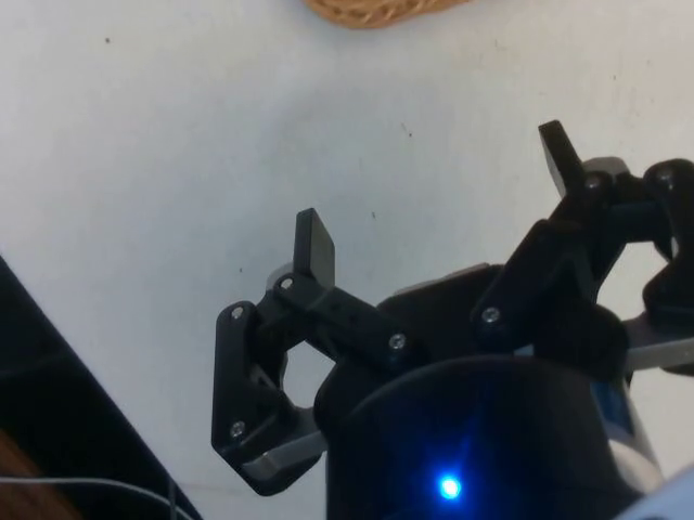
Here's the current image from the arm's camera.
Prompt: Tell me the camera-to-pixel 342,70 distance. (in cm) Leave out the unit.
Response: 39.1

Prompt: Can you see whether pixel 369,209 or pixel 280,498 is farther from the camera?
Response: pixel 280,498

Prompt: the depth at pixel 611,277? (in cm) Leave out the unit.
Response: 46.9

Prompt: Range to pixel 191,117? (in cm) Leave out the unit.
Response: 42.1

